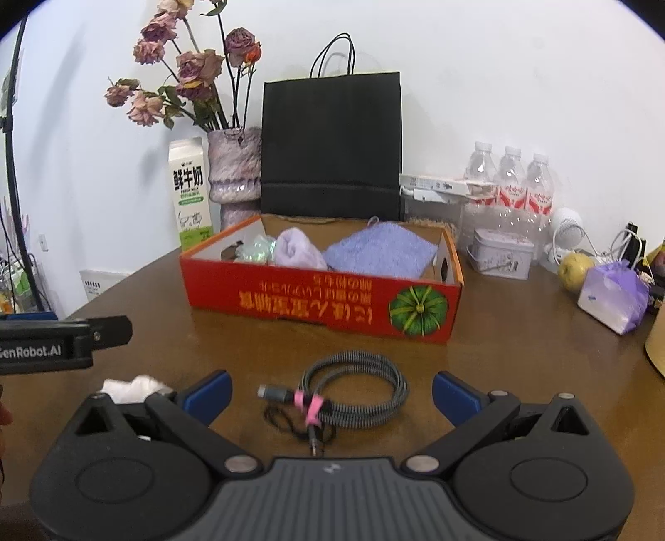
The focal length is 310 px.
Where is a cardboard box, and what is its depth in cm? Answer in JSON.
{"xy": [370, 305], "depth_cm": 30.7}
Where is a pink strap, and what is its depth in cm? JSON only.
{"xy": [317, 400], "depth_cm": 21.4}
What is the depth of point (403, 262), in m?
0.362
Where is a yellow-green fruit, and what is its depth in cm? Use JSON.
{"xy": [573, 267], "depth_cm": 39.4}
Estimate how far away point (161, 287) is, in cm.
44.0
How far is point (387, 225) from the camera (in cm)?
39.3
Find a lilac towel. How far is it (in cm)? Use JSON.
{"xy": [384, 249], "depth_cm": 37.6}
